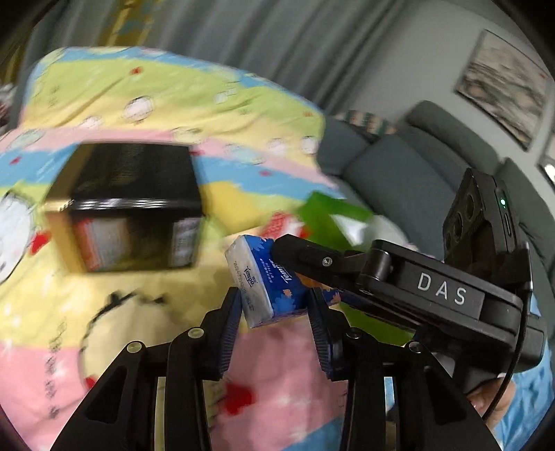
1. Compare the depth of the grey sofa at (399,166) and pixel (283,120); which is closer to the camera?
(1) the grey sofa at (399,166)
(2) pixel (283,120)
(2)
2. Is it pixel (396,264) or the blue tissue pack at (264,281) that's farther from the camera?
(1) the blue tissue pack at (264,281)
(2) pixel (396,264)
(1)
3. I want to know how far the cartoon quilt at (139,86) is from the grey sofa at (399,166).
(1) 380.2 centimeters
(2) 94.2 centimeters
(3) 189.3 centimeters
(2)
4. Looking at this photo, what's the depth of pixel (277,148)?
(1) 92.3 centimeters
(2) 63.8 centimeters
(2)
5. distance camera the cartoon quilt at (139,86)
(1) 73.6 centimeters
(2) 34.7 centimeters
(2)
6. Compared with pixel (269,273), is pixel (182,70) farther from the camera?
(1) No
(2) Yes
(2)
